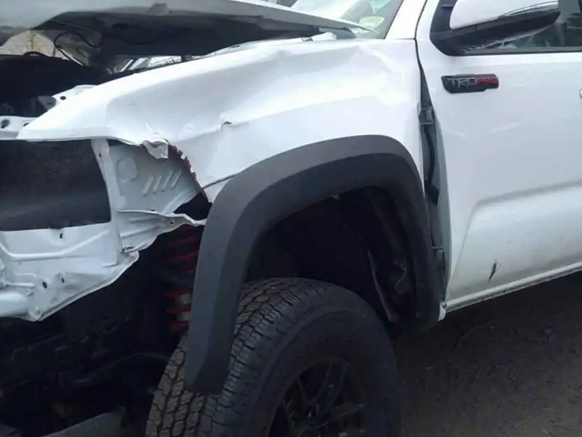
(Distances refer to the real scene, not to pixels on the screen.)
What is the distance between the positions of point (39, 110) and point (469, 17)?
4.48 ft

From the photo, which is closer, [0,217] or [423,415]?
[0,217]

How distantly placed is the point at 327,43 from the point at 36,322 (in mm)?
1165

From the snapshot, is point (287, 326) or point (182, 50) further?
point (182, 50)

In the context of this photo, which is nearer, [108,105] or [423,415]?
[108,105]

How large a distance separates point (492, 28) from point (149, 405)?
162cm

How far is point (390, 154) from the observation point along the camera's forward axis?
2517mm

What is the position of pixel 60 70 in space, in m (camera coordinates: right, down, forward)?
(-0.74, -0.48, 2.75)

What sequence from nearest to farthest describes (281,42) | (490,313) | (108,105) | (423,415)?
(108,105), (281,42), (423,415), (490,313)

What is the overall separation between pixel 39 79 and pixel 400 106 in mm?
1134

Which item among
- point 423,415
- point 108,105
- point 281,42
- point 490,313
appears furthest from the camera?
point 490,313

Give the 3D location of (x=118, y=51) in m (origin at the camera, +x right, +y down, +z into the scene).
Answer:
(-0.57, -0.55, 2.81)

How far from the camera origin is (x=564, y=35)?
3364mm

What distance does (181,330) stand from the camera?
255 centimetres

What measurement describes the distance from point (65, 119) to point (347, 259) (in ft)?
3.57

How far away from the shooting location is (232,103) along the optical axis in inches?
89.7

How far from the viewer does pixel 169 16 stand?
94.2 inches

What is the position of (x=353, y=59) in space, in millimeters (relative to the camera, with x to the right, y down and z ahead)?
(191, -486, 2583)

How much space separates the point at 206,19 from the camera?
2.46m

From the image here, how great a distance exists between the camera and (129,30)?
8.68 feet

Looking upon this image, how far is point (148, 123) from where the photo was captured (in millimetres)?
2105

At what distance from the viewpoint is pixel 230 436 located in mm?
2090

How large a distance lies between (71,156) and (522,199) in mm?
1628
